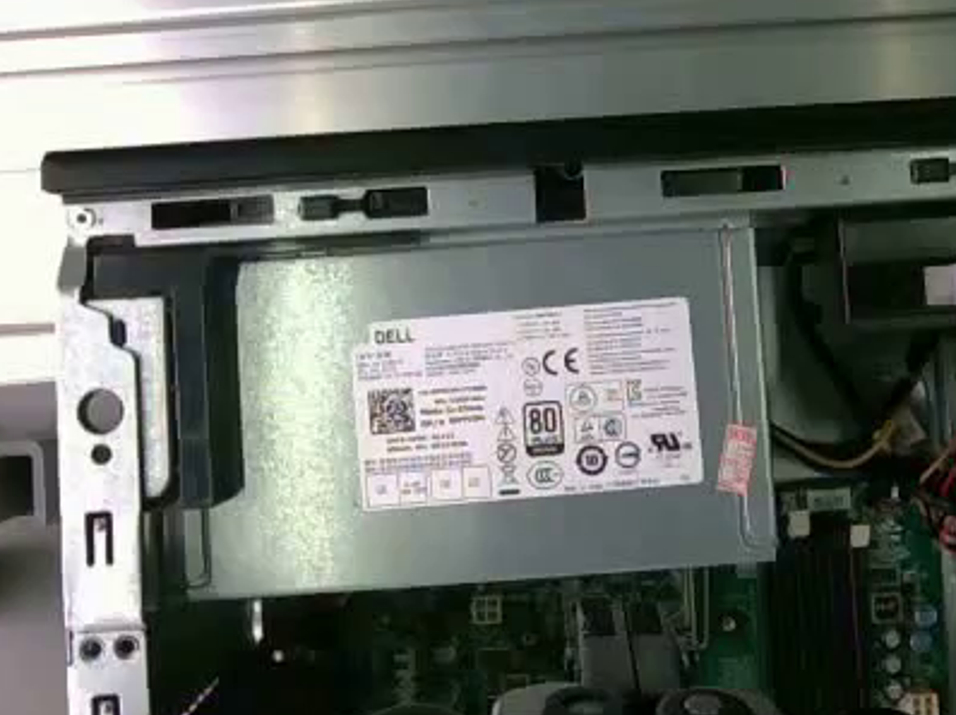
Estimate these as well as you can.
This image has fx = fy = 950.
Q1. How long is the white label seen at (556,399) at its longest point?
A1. 0.077 metres

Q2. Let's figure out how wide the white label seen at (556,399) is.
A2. 0.042 metres

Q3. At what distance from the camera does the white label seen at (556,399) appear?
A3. 0.216 metres

